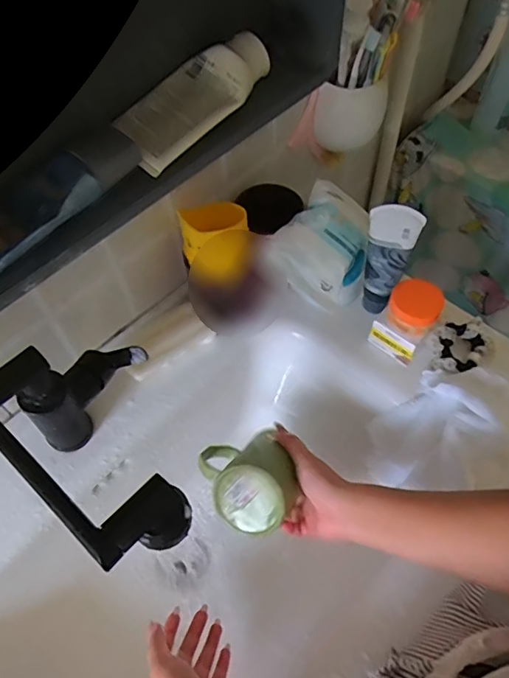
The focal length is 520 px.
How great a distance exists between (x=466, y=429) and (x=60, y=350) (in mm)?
453

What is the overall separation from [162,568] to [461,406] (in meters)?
0.401

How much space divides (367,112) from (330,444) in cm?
44.1

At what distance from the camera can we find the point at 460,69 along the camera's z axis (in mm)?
956

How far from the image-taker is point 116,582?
1.969 ft

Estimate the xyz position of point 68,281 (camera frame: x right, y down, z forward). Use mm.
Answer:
(-201, -63, 563)

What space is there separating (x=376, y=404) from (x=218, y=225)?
293mm

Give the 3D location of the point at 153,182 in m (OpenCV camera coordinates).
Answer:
(-0.087, -0.134, 0.444)

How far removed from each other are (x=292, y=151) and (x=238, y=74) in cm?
27.5

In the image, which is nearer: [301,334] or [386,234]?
[386,234]

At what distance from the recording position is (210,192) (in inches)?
25.26

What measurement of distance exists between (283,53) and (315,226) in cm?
18.4

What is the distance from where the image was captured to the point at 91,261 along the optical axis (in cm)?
56.3

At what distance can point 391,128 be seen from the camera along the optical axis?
866 mm

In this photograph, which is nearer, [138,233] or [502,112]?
[138,233]

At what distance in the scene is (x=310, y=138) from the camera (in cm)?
73.1

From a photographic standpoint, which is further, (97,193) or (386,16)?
(386,16)

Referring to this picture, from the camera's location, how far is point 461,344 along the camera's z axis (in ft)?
2.086

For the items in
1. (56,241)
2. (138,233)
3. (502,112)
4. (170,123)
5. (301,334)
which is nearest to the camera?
(56,241)

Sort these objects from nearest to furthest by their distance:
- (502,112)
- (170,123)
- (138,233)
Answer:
(170,123) < (138,233) < (502,112)

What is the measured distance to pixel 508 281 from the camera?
0.917m

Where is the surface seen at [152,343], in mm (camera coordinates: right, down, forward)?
(-127, 6, 646)

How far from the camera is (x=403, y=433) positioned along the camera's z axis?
58.2cm
